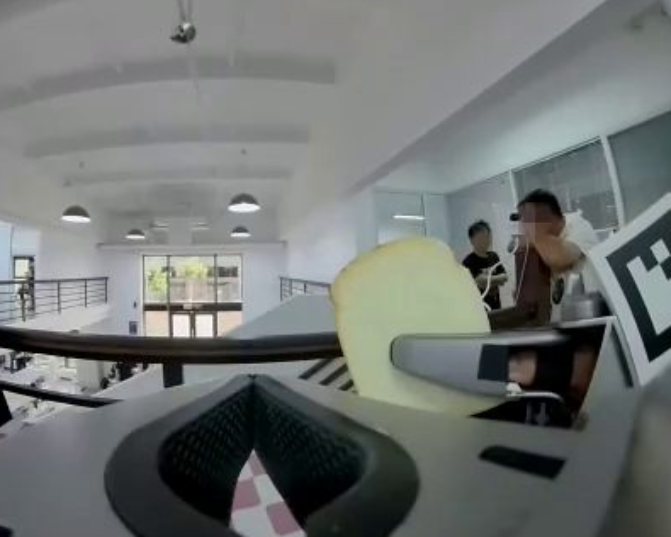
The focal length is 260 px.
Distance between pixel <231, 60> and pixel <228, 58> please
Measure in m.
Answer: From pixel <231, 60> to pixel <228, 58> it is 0.04 meters.
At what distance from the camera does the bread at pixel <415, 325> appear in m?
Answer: The distance from the camera to the bread at pixel <415, 325> is 0.20 meters.
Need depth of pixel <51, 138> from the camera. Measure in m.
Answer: The distance from the camera to pixel <51, 138> is 2.17 meters.
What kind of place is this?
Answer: A large indoor space with an upper level
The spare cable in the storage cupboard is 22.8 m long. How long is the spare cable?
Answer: The spare cable is 22.8 m long.
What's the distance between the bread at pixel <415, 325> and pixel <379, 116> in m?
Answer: A straight line from the bread at pixel <415, 325> to pixel <379, 116> would be 2.59 meters long.
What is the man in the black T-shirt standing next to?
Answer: Another person, near the glass partition
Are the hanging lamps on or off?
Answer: The hanging dome lamps appear to be on.
